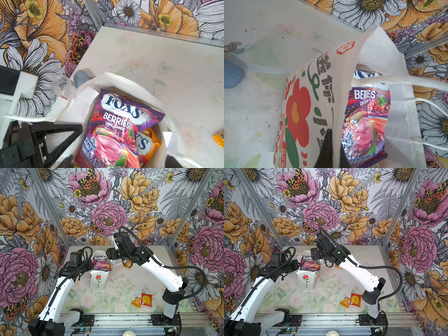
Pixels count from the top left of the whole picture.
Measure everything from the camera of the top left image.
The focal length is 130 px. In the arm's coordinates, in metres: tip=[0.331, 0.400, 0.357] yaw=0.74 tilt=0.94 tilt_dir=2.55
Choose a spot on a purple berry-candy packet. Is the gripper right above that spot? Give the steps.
Purple berry-candy packet: at (113, 139)
Going straight down, the gripper lands at: (146, 157)
Offset right in the picture ~ -0.046 m
Offset up in the picture ~ 0.028 m
Picture right, in the arm's axes = (cos(yaw), sin(yaw)) = (cos(0.74), sin(0.74)) = (0.738, 0.674)
Picture up, in the arm's axes = (-sin(yaw), cos(yaw)) = (-0.674, 0.738)
Move = offset right * picture right + offset up * picture up = -0.046 * (0.738, 0.674) + 0.028 * (-0.674, 0.738) = (-0.053, -0.010) m
Goal = tip + move = (0.331, 0.400) + (-0.053, -0.010) = (0.278, 0.390) m
Distance to move = sqrt((-0.053)**2 + (-0.010)**2) = 0.054 m
Lined up (within 0.02 m)? 0.054 >= 0.02, so no
